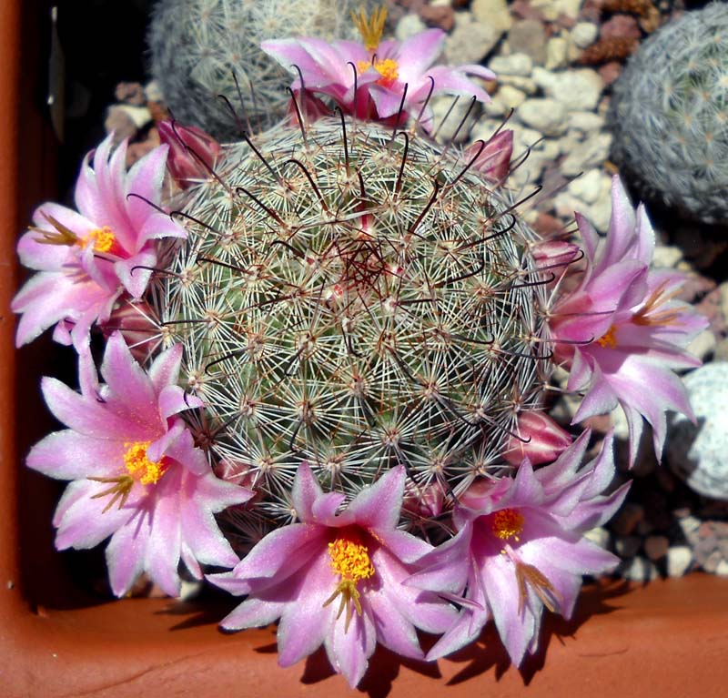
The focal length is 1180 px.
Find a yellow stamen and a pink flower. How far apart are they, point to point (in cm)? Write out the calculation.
Yellow stamen: pixel (348, 573), depth ≈ 12.4 cm
Pink flower: pixel (624, 327), depth ≈ 13.5 cm
Gap across the image ≈ 4.1 cm
Depth gap = 13.5 - 12.4 = 1.1 cm
Total distance = √(gap across the image² + depth gap²) = √(4.1² + 1.1²) = 4.2 cm
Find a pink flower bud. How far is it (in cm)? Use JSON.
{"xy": [539, 440], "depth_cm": 13.1}
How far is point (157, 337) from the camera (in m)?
0.129
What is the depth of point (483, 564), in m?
0.129
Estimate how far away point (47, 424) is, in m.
0.156
